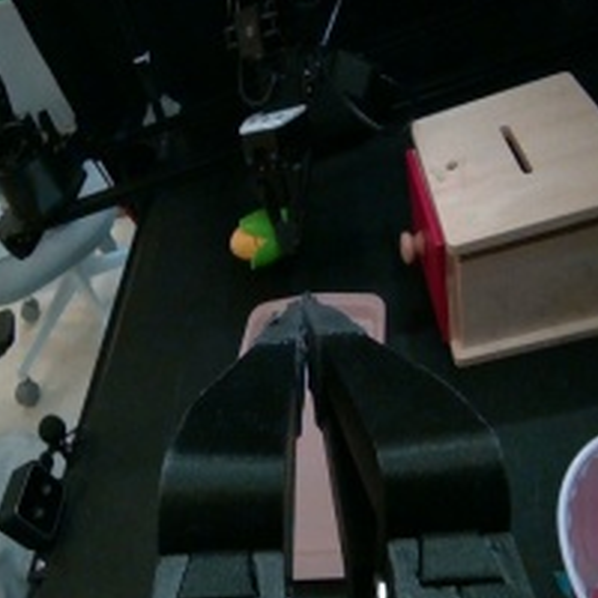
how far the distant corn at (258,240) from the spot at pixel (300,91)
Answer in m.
Best guess: 0.142 meters.

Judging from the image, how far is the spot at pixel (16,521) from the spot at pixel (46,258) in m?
Around 0.985 meters.

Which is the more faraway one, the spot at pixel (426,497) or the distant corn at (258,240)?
The distant corn at (258,240) is the more distant one.

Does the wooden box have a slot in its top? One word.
Yes

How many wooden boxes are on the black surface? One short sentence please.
There is one wooden box.

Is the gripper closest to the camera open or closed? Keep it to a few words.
Closed, tips together

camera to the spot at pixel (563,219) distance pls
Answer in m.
About 0.368 meters.

